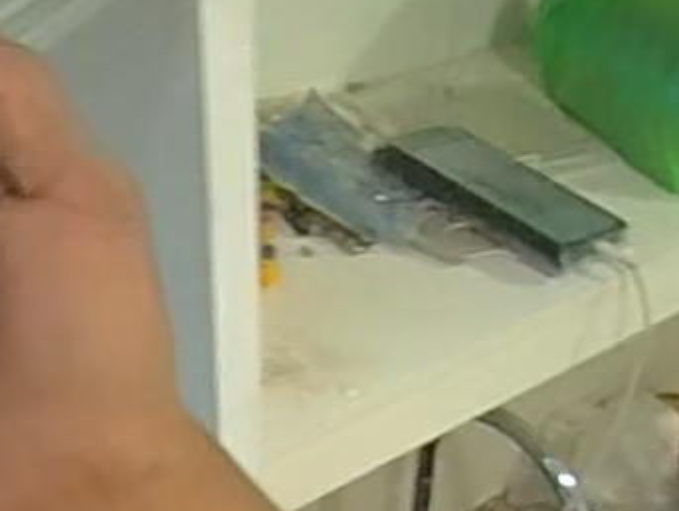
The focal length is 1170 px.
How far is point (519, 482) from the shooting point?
4.920 ft

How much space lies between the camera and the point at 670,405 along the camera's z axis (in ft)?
5.008

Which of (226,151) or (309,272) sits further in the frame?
(309,272)

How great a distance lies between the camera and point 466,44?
0.991 meters

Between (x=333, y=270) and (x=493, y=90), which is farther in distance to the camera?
(x=493, y=90)

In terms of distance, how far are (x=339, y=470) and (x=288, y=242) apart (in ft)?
0.552

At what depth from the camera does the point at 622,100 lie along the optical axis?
844 millimetres

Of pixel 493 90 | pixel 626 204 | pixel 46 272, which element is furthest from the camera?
pixel 493 90

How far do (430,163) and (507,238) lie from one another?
84mm

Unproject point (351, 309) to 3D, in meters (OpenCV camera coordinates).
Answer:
(0.007, 0.033, 0.719)

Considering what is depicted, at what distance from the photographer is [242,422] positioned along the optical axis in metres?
0.588

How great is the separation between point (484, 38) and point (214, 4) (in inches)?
23.42

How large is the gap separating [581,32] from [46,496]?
68.0 cm

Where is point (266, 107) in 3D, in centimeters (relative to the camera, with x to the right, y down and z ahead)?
(-5.1, -10.3, 83.7)

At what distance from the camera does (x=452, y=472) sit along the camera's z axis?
143.8 centimetres

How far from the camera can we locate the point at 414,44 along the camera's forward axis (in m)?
0.981

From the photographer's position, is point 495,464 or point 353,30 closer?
point 353,30

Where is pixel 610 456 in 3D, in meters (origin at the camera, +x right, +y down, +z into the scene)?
(0.335, 0.248, 1.421)

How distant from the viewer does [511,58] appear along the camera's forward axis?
3.242 feet

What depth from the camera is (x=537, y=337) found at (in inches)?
30.24

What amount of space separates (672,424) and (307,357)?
3.130ft

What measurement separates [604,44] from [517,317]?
23.1 centimetres

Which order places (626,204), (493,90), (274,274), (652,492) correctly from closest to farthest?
(274,274)
(626,204)
(493,90)
(652,492)
